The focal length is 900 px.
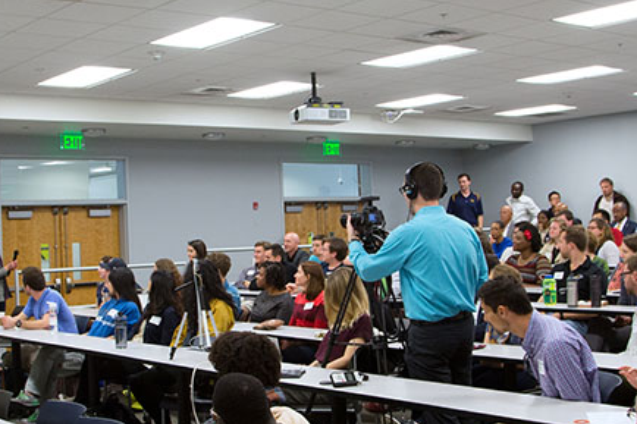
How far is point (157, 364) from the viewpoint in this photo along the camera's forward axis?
576 cm

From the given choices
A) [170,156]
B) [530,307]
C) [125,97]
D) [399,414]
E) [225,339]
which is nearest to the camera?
[225,339]

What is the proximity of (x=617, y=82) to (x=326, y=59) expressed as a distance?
441 centimetres

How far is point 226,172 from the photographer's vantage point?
14222 millimetres

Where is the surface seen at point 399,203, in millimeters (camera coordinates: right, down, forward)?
(1494, -150, 16574)

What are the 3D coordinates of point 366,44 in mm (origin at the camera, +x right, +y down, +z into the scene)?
(442, -1544, 8487)

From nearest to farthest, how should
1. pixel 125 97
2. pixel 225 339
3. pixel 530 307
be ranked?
pixel 225 339, pixel 530 307, pixel 125 97

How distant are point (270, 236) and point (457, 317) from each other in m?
10.0

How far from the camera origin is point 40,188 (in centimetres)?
1255

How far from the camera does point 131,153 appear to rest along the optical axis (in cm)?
1316

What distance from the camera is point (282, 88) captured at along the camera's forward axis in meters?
10.9

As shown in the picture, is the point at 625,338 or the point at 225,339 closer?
the point at 225,339

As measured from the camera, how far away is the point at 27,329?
7.54 metres

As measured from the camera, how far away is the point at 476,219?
1445cm

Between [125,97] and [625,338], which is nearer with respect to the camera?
[625,338]

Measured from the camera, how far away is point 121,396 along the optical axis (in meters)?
7.00

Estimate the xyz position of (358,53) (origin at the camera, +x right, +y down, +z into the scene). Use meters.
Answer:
(0.39, -1.54, 8.91)

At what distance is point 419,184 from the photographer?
4.84 meters

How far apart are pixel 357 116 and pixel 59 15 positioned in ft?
23.9

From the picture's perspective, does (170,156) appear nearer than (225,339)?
No

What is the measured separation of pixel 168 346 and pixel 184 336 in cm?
16

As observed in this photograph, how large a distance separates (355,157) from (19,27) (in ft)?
30.1

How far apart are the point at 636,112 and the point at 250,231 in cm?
647
